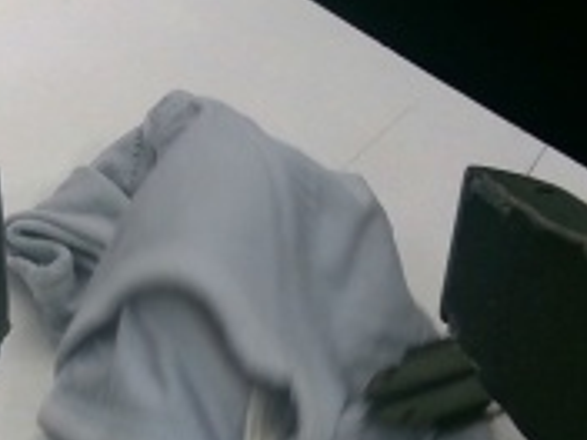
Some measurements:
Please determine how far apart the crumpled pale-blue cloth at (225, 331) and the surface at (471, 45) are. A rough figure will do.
About 42 in.
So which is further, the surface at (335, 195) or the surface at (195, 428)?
The surface at (335, 195).
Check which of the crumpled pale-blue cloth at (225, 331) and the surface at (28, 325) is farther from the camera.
The surface at (28, 325).
